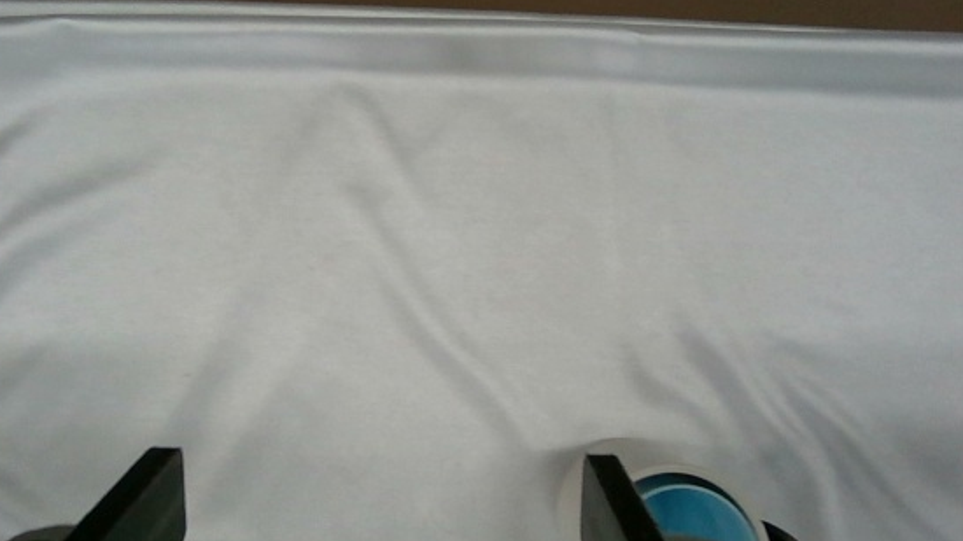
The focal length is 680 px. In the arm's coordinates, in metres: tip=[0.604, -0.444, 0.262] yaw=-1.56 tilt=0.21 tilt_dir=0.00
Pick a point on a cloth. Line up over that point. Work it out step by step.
Cloth: at (377, 259)
Going straight down, the gripper lands at: (412, 379)
Error right in the image: about -0.020 m
Error up in the image: about 0.075 m
Image right, in the arm's axes = (cos(yaw), sin(yaw)) = (cos(-1.56), sin(-1.56)) = (0.011, -1.000)
Image up, in the arm's axes = (-sin(yaw), cos(yaw)) = (1.000, 0.011)
Move = error right * image right + error up * image up = -0.020 * (0.011, -1.000) + 0.075 * (1.000, 0.011) = (0.075, 0.021) m
New position = tip + move = (0.604, -0.444) + (0.075, 0.021) = (0.679, -0.423) m
Distance to move = sqrt(0.075^2 + 0.021^2) = 0.078 m
Lined up to begin with (within 0.02 m)? 0.078 >= 0.02, so no
